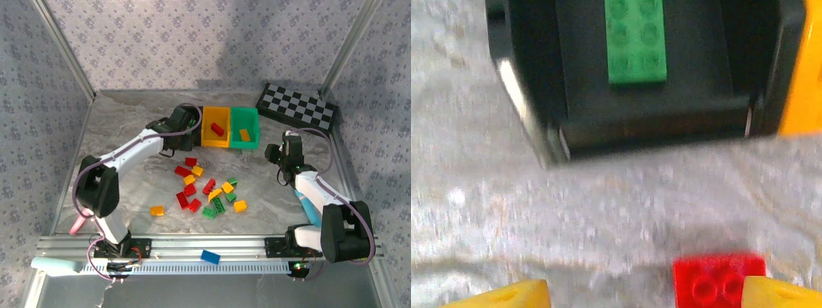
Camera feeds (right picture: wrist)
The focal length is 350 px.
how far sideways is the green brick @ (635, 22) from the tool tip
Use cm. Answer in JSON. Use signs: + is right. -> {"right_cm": -0.5}
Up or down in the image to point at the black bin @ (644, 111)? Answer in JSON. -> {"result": "up"}
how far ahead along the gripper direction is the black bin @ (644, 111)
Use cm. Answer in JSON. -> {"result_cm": 9.1}
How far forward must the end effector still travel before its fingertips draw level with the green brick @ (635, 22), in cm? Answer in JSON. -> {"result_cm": 13.5}
